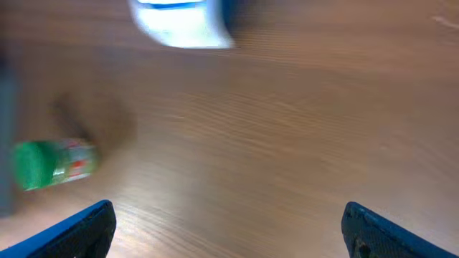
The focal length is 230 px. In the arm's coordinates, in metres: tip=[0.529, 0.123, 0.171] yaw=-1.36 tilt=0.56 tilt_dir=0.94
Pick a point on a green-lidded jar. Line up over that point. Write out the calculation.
Green-lidded jar: at (53, 162)
Spot straight below the gripper: (290, 157)
Error right in the image: about -0.307 m
Error up in the image: about -0.016 m
Image right, in the arm's axes = (cos(yaw), sin(yaw)) = (cos(-1.36), sin(-1.36)) = (0.209, -0.978)
Image up, in the arm's axes = (-sin(yaw), cos(yaw)) = (0.978, 0.209)
Move = error right * image right + error up * image up = -0.307 * (0.209, -0.978) + (-0.016) * (0.978, 0.209) = (-0.080, 0.297) m
Goal = tip + move = (0.529, 0.123) + (-0.080, 0.297) = (0.449, 0.420) m
Length of the move = sqrt((-0.080)^2 + 0.297^2) = 0.308 m
Lined up before the move (within 0.02 m)? 0.308 >= 0.02, so no
